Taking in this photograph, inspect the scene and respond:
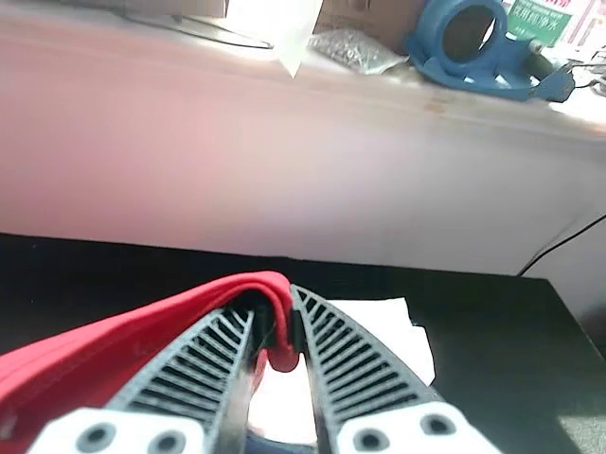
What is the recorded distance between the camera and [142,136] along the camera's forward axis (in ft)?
1.465

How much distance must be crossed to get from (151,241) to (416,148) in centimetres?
34.0

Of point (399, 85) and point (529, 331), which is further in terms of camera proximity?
point (529, 331)

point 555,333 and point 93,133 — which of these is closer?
point 93,133

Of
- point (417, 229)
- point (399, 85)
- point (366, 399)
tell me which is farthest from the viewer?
point (417, 229)

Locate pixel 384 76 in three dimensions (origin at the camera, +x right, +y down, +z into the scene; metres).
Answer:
(0.070, -0.151, 0.427)

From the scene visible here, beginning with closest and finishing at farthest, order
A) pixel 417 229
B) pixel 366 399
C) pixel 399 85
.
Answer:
pixel 366 399, pixel 399 85, pixel 417 229

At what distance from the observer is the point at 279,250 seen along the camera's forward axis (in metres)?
0.560

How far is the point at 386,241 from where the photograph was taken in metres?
0.563

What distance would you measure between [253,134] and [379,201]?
0.172 m

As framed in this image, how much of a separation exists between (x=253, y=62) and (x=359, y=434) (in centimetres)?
38.5

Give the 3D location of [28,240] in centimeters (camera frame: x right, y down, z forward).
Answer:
(-32.5, 1.5, 48.7)

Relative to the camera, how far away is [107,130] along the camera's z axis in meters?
0.440

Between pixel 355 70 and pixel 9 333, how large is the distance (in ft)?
1.362

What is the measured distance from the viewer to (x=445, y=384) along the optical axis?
48.1 cm

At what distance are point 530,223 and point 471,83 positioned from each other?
0.222m

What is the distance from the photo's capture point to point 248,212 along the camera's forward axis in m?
0.519

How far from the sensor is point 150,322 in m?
0.122

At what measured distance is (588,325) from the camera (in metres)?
0.722

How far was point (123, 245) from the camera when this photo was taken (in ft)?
1.691

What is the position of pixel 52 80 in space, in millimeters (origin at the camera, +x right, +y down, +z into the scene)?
(-246, -138, 401)
